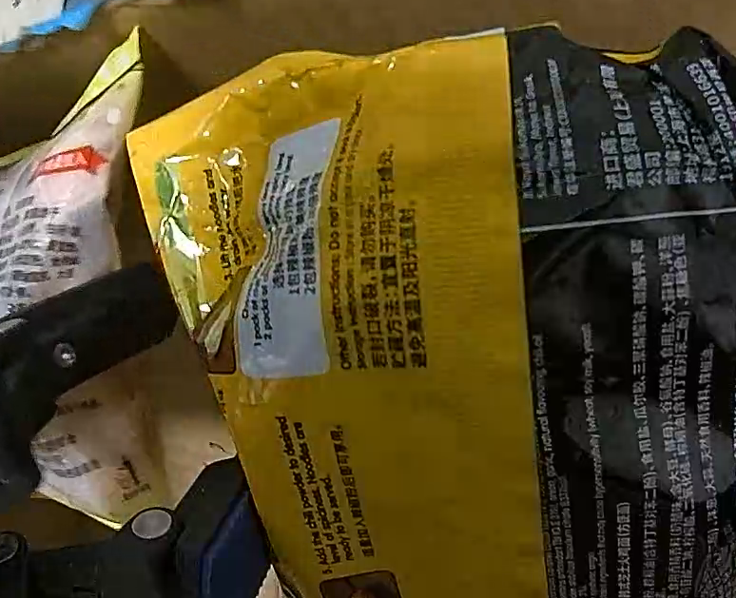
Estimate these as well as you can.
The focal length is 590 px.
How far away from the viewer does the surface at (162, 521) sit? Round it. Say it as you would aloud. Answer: Three inches
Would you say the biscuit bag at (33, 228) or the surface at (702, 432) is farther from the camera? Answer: The biscuit bag at (33, 228)
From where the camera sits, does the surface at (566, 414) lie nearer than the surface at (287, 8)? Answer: Yes
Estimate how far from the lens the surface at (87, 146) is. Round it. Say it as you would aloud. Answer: Five inches
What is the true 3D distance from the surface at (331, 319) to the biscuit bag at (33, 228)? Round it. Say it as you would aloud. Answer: Three inches
